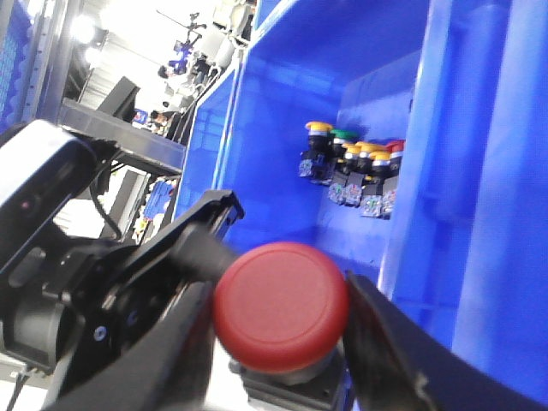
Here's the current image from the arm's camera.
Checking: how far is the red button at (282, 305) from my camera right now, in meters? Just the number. 0.102
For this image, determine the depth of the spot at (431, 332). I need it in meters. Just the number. 0.199
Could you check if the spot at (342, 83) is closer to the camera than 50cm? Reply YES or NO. NO.
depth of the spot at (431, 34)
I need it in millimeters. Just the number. 201
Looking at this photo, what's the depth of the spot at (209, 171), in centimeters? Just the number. 101.6
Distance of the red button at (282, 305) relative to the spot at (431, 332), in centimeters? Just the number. 12.6
